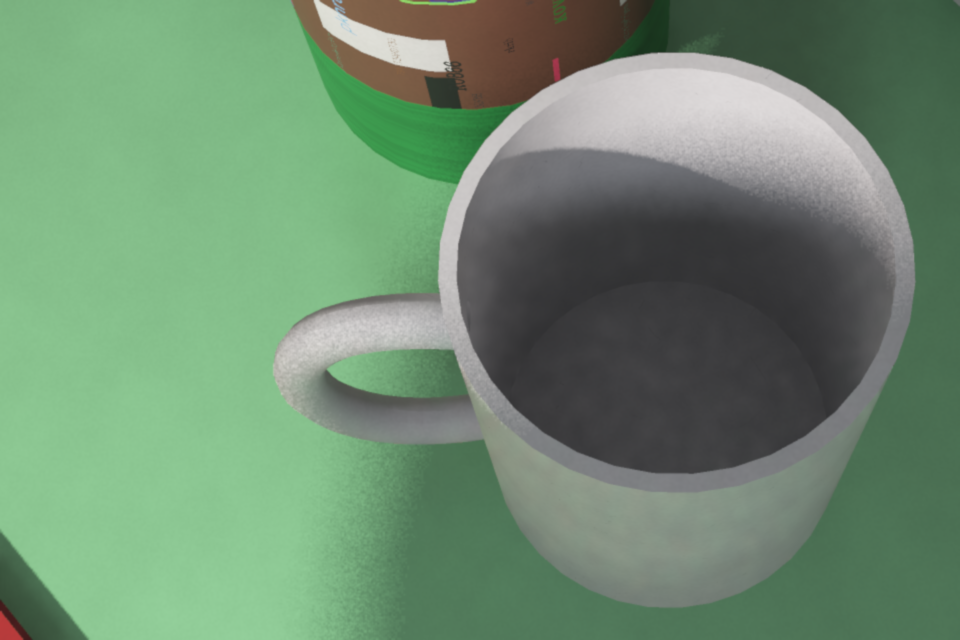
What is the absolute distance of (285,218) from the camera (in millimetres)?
386

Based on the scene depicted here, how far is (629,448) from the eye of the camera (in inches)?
13.95

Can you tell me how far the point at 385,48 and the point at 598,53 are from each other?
1.84 inches

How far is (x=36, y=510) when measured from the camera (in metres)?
0.367

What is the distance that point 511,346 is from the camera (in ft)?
1.131

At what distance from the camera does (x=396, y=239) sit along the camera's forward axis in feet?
1.250

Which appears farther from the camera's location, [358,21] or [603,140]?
[358,21]

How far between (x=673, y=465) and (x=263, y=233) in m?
0.113

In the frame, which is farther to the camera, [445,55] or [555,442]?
[445,55]

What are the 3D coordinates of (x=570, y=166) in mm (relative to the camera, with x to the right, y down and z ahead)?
(17, -29, 299)

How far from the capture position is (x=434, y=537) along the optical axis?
1.168 ft

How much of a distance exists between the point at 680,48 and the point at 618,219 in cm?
7.8

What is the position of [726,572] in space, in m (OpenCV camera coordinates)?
(0.048, 0.050, 0.316)

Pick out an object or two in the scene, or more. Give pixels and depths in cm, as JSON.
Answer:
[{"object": "mug", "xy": [648, 322], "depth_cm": 36.4}]

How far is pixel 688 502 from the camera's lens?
0.834 feet

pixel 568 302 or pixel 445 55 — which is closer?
pixel 445 55

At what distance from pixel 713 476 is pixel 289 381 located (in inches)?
3.41

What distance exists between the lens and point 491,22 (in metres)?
0.313
